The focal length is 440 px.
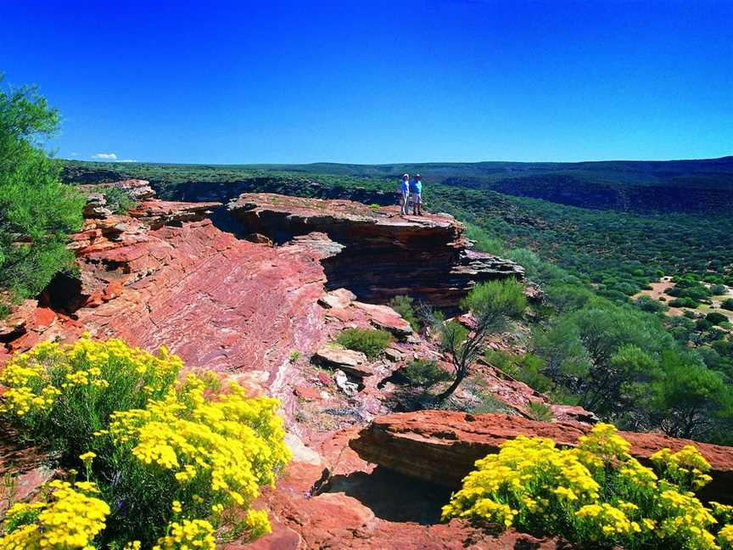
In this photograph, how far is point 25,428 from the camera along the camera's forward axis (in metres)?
4.08

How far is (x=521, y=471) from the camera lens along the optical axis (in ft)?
13.5

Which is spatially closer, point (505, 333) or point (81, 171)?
point (505, 333)

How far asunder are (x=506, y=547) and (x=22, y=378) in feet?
14.4

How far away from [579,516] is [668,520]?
27.0 inches

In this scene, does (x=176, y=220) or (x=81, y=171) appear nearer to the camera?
(x=176, y=220)

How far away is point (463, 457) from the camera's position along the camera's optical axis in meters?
6.30

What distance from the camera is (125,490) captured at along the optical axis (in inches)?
132

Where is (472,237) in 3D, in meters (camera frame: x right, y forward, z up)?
(9.08, 37.34, 3.22)

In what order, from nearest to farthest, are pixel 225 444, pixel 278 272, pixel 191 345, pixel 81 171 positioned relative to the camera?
pixel 225 444 → pixel 191 345 → pixel 278 272 → pixel 81 171

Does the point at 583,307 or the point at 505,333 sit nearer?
the point at 505,333

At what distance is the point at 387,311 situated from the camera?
1850cm

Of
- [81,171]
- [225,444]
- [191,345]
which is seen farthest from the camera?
[81,171]

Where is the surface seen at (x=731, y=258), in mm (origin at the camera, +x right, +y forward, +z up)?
(40861, 49000, 1851)

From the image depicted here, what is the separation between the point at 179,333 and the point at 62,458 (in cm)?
612

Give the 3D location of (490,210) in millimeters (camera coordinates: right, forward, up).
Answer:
(19581, 69000, 10225)

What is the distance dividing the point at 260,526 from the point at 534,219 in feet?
224

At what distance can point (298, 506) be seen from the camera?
4910 mm

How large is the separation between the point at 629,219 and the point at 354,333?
7104cm

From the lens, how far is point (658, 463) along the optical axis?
4.68 metres

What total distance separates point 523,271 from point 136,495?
977 inches

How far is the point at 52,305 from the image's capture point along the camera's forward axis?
8.48 meters

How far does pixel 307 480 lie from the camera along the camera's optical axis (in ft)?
22.0
